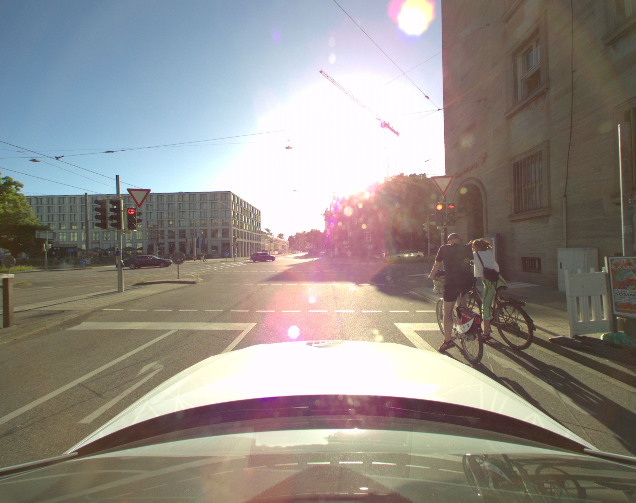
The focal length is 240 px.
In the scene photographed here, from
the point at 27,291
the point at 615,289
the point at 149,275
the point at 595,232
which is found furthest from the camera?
the point at 149,275

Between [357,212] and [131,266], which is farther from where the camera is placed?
[357,212]

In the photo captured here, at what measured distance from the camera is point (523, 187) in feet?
29.0

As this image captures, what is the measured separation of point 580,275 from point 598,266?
13.2 inches

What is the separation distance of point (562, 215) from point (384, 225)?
35765 millimetres

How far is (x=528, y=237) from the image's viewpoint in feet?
28.6

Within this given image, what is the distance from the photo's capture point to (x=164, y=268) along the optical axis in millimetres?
25377

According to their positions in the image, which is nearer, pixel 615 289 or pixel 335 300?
pixel 615 289

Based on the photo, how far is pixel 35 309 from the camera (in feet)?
21.3

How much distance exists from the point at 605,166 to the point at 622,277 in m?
4.81

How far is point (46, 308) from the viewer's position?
21.8ft

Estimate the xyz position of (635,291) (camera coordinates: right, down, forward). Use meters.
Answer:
(4.52, 0.58, 3.43)

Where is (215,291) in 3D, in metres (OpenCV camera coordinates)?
(-4.17, 1.60, 9.24)

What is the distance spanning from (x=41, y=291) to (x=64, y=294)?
2.40 m

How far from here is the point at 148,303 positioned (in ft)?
23.9

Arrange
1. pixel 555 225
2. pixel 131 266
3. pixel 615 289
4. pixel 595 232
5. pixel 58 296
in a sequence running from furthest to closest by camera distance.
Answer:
pixel 131 266
pixel 58 296
pixel 555 225
pixel 595 232
pixel 615 289

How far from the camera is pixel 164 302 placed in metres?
7.49

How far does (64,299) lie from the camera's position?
8.17 m

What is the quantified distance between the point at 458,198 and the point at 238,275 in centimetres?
1384

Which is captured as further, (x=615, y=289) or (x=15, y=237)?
(x=15, y=237)

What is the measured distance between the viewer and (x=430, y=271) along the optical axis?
4127 millimetres

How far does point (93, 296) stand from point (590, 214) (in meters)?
15.8

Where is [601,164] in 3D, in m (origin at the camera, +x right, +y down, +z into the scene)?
(7.45, -2.27, 6.36)
